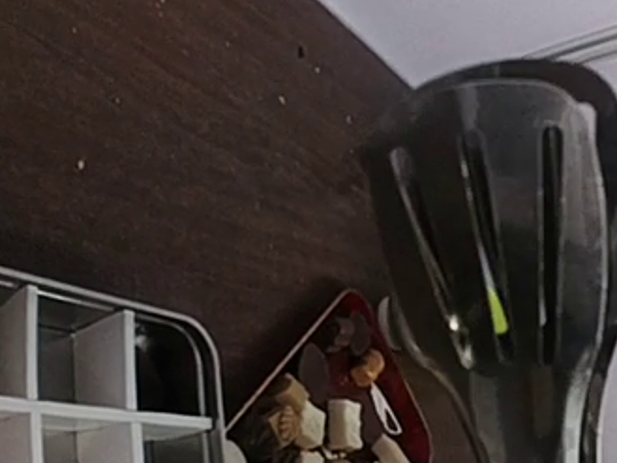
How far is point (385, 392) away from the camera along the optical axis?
1.635 feet

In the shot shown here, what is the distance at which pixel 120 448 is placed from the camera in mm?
236

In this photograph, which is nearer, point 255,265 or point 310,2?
point 255,265

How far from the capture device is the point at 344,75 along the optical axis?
2.063ft

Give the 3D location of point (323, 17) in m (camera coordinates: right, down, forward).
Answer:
(0.009, -0.217, 0.623)

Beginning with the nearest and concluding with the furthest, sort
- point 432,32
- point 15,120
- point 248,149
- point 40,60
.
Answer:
point 15,120, point 40,60, point 248,149, point 432,32

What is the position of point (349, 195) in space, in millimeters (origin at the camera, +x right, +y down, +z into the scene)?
(36, -31, 561)

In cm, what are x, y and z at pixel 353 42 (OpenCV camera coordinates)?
(4.4, -20.7, 67.3)

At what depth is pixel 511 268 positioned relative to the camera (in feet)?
0.351

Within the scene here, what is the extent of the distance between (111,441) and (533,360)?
19.0cm

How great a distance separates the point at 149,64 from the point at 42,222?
0.140 meters

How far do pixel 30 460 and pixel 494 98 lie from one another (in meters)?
0.186

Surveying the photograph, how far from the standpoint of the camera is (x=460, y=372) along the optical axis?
0.380 feet

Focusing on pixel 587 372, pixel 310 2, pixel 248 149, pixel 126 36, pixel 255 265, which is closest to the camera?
pixel 587 372

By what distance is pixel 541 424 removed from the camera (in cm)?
11.1

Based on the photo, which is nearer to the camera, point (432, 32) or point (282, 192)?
point (282, 192)

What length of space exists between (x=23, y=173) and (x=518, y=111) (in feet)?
0.832

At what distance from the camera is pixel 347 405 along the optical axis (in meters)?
0.425

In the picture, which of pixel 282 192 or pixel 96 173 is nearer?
pixel 96 173

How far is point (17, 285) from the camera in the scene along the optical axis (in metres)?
0.218

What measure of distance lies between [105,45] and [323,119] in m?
0.245

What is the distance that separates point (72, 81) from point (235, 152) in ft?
0.454

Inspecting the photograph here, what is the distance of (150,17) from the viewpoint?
0.399 m
